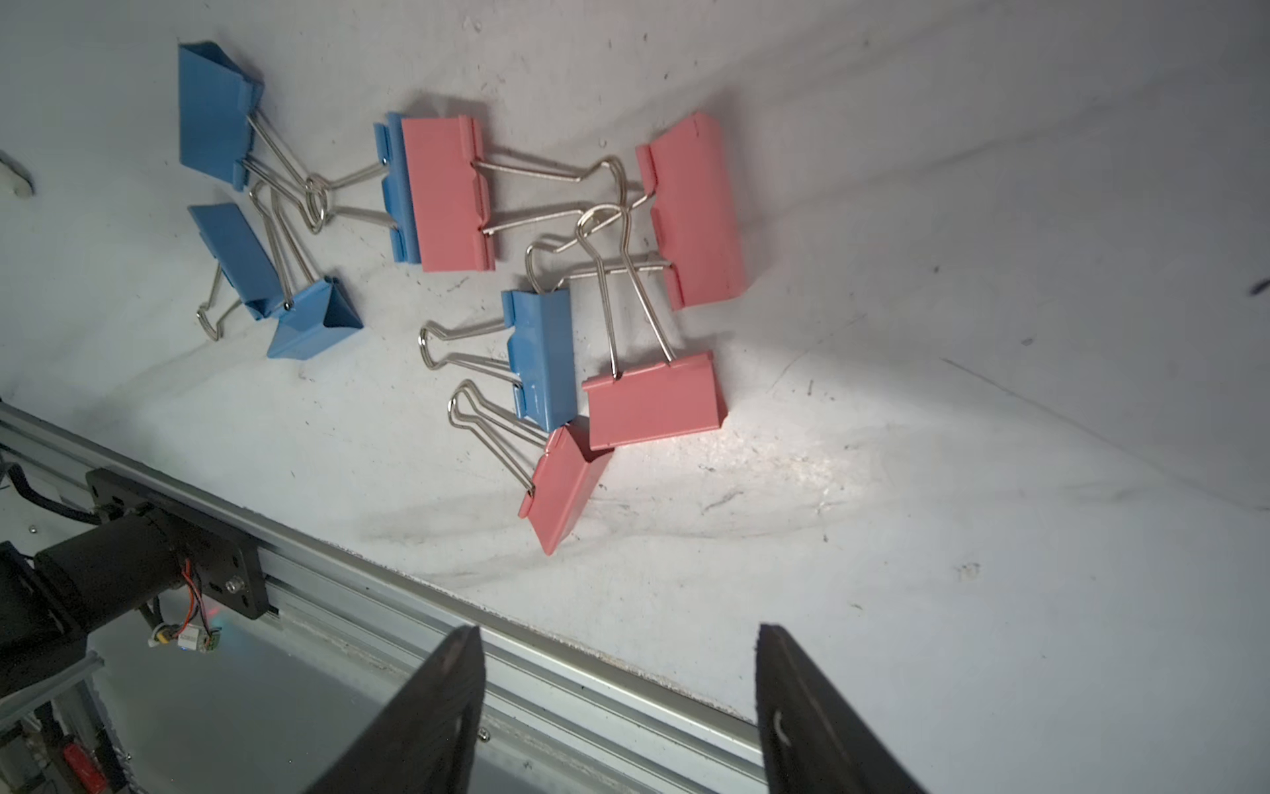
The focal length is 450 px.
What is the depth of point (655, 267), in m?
0.150
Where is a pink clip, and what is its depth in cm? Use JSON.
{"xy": [681, 161], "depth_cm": 13.2}
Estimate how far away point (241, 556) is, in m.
0.308
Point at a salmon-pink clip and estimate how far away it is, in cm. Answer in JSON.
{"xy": [562, 481], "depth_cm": 18.5}
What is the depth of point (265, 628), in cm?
34.4
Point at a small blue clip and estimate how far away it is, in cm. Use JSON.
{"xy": [218, 100], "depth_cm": 19.2}
